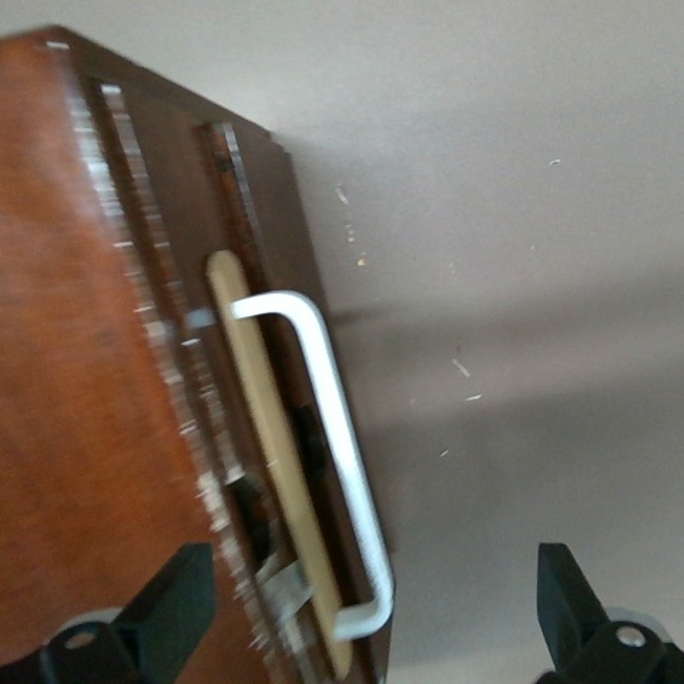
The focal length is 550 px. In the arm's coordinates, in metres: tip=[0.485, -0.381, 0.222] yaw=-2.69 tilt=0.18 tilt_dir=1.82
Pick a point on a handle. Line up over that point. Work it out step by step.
Handle: at (359, 620)
Spot straight below the gripper: (407, 350)
Error right in the picture: about -0.017 m
Error up in the picture: about -0.083 m
Picture right, in the arm's axes = (cos(yaw), sin(yaw)) = (cos(-2.69), sin(-2.69)) = (-0.900, -0.436)
Picture up, in the arm's axes = (-sin(yaw), cos(yaw)) = (0.436, -0.900)
Move = error right * picture right + error up * picture up = -0.017 * (-0.900, -0.436) + (-0.083) * (0.436, -0.900) = (-0.021, 0.082) m
Goal = tip + move = (0.485, -0.381) + (-0.021, 0.082) = (0.464, -0.299) m
Length of the move = sqrt((-0.021)^2 + 0.082^2) = 0.085 m
Lined up before the move (within 0.02 m)? 0.085 >= 0.02, so no
